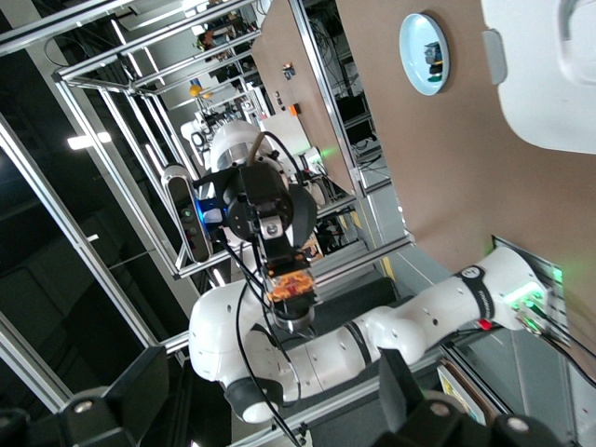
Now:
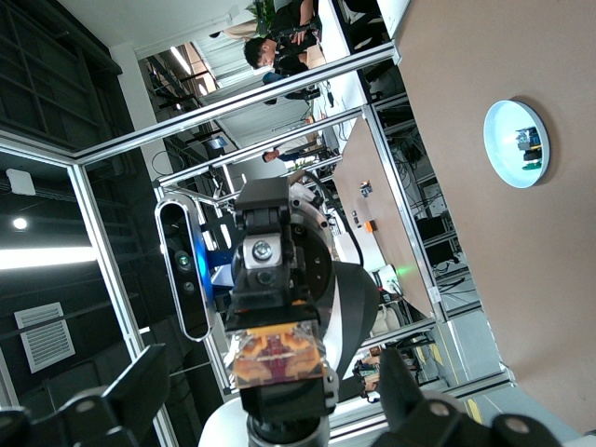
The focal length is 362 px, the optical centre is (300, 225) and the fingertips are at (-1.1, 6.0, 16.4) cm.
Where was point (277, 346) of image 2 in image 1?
[292, 280]
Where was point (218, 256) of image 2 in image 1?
[206, 203]
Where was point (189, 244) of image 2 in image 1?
[190, 202]
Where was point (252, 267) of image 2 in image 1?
[268, 238]
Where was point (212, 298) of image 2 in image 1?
[208, 234]
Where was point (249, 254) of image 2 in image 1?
[265, 231]
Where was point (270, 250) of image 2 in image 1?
[276, 228]
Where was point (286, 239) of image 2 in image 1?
[281, 216]
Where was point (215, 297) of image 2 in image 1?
[210, 233]
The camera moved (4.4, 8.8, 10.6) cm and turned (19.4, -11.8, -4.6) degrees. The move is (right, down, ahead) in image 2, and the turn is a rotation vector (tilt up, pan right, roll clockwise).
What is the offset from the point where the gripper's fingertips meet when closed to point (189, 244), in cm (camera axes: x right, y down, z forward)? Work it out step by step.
In image 1: (190, 202)
Lens distortion: small
With the camera's turn undone = (190, 202) rotated by (-19.4, 11.8, 4.6) degrees = (263, 320)
Disparity in y = 320 − 244 = 76 px
Pixels from centre = 320 − 225 = 95 px
Depth = (focal length × move down − pixels from centre × move ahead) / disparity = (362 × 8.8 − 95 × 10.6) / 76 = (3185.6 − 1007) / 76 = 2178.6 / 76 = 28.7 cm
Right of the camera = (x − centre x) × depth / focal length = (189 − 300) × 28.7 / 362 = -8.8 cm
Down from the camera = (y − centre y) × depth / focal length = (244 − 225) × 28.7 / 362 = 1.5 cm
Offset = (right, down, depth) − fingertips = (-8.8, 1.5, 28.7) − (-1.1, 6.0, 16.4) = (-7.7, -4.5, 12.3) cm
Between the fingers? no
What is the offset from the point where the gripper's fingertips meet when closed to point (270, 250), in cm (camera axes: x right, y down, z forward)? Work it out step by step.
In image 1: (276, 228)
Lens distortion: small
With the camera's turn undone = (276, 228) rotated by (-19.4, 11.8, 4.6) degrees = (347, 358)
Disparity in y = 358 − 250 = 108 px
Pixels from centre = 358 − 225 = 133 px
Depth = (focal length × move down − pixels from centre × move ahead) / disparity = (362 × 8.8 − 133 × 10.6) / 108 = (3185.6 − 1409.8) / 108 = 1775.8 / 108 = 16.4 cm
Right of the camera = (x − centre x) × depth / focal length = (270 − 300) × 16.4 / 362 = -1.4 cm
Down from the camera = (y − centre y) × depth / focal length = (250 − 225) × 16.4 / 362 = 1.1 cm
Offset = (right, down, depth) − fingertips = (-1.4, 1.1, 16.4) − (-1.1, 6.0, 16.4) = (-0.3, -4.9, 0.0) cm
Between the fingers? no
